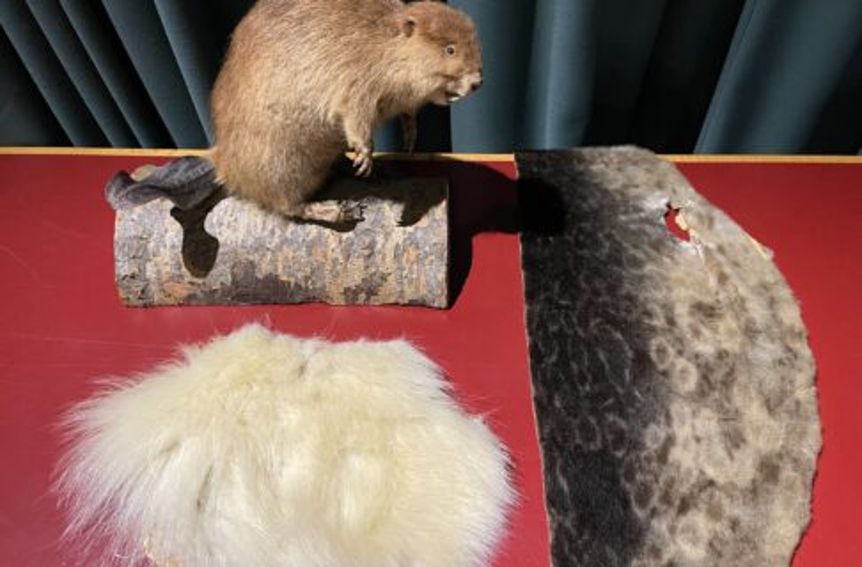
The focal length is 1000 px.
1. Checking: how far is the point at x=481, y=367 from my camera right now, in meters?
1.386 m
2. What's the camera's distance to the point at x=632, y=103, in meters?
1.830 m
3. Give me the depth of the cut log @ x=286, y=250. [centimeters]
138.6 cm
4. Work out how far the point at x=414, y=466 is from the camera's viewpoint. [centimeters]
122.2 cm
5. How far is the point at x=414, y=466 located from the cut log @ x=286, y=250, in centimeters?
36.4 cm
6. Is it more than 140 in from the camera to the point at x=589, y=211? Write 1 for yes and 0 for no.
0
